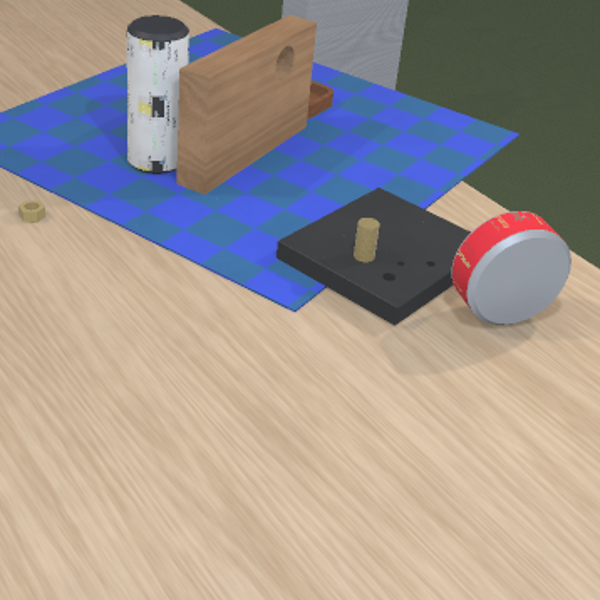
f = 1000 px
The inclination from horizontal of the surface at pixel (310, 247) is 1 deg.
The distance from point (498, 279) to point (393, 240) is 11.4cm.
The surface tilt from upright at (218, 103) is 0 deg.
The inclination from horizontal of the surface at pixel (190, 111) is 90 deg.
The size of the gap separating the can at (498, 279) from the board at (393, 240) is 1.4cm.
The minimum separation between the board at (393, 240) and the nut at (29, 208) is 19.8cm.
